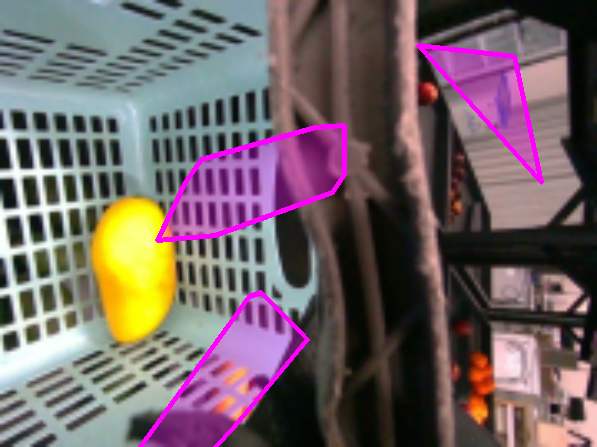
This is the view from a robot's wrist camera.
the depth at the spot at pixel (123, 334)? about 0.297 m
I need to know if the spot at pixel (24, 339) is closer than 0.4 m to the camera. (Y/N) Y
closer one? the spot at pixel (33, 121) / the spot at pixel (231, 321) the spot at pixel (33, 121)
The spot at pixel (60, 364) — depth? about 0.282 m
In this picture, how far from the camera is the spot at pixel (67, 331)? about 0.289 m
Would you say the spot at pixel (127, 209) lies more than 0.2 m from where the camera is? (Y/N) Y
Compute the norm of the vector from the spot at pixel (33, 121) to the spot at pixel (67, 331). about 0.158 m
